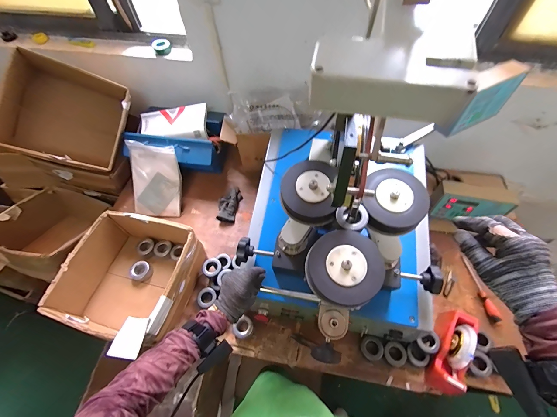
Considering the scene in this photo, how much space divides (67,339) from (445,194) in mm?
2095

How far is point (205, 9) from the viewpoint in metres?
0.780

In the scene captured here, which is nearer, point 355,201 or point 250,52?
point 355,201

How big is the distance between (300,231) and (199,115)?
66.1 centimetres

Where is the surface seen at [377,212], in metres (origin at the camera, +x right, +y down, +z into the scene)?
(0.190, 0.007, 0.498)

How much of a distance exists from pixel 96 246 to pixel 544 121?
1.507 meters

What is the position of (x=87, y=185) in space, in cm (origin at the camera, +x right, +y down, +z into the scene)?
(-77.9, -9.5, 105.7)

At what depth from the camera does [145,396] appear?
389 mm

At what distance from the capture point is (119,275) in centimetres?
88.4

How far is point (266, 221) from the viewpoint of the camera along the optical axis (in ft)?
2.466

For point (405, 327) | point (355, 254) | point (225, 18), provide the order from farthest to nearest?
point (225, 18) → point (405, 327) → point (355, 254)

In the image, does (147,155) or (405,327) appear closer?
(405,327)

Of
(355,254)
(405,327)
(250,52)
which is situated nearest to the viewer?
(355,254)

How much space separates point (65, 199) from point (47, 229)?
0.532ft

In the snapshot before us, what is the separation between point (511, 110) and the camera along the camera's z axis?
2.825 ft

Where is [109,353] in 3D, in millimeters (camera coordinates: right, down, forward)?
(-394, 339, 603)

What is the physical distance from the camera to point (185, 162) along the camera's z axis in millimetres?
974

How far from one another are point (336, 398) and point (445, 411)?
18.73 inches

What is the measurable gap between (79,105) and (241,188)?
28.97 inches

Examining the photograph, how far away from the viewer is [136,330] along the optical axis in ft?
2.101

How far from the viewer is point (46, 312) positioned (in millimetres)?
659

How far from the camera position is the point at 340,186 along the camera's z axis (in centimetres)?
42.1
